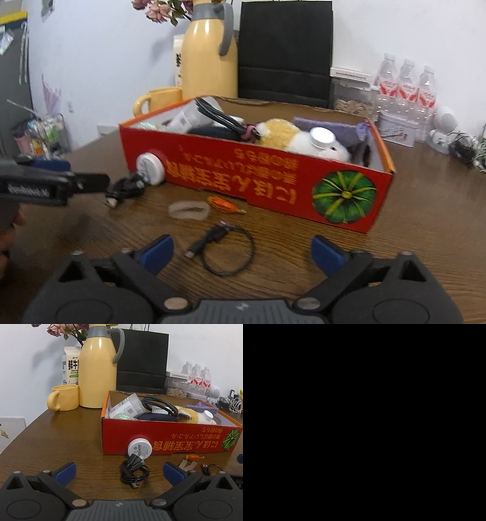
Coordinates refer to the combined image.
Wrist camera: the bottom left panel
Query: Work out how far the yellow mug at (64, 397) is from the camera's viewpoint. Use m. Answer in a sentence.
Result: It's about 0.413 m away.
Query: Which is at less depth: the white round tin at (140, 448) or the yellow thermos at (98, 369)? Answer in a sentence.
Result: The white round tin sits closer.
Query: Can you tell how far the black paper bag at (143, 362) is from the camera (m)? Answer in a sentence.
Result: Its depth is about 0.546 m.
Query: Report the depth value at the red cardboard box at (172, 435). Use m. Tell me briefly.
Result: Around 0.221 m.
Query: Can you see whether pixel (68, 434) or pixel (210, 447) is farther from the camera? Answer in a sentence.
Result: Pixel (68, 434) is further.
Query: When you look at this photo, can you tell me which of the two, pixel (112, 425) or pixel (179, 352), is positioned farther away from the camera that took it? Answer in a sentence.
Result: Pixel (179, 352) is further.
